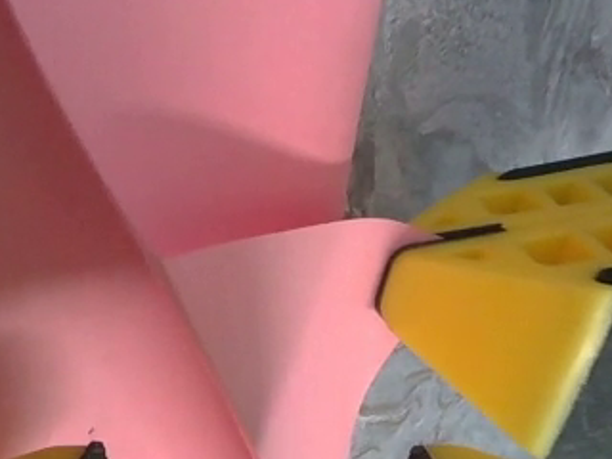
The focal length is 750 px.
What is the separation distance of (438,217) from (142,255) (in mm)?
68

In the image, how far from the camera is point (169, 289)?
0.368 ft

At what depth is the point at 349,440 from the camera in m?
0.177

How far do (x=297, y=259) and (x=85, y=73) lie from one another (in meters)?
0.052

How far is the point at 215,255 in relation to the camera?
0.381ft

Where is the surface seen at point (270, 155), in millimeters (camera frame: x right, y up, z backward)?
(-6, 12, -126)

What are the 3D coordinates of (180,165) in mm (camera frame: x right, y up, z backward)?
(-18, 9, -107)

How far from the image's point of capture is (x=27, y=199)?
8.6cm

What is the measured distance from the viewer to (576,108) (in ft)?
0.948

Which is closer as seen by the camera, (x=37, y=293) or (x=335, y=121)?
(x=37, y=293)

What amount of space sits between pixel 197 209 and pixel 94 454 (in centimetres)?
4.1

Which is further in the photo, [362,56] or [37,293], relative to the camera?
[362,56]

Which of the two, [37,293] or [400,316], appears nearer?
[37,293]

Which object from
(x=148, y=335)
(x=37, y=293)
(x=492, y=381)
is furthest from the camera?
(x=492, y=381)

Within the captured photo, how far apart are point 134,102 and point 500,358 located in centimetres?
7.6

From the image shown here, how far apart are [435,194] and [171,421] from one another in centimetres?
9.7

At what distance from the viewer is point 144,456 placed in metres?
0.119

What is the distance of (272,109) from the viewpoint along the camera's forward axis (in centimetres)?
12.3

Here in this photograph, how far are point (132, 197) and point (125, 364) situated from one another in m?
0.025

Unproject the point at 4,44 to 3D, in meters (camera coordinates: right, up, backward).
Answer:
(-0.032, 0.020, -0.077)

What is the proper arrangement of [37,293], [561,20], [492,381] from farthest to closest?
[561,20], [492,381], [37,293]

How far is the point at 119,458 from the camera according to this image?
0.375 ft

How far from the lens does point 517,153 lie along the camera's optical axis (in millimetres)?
241
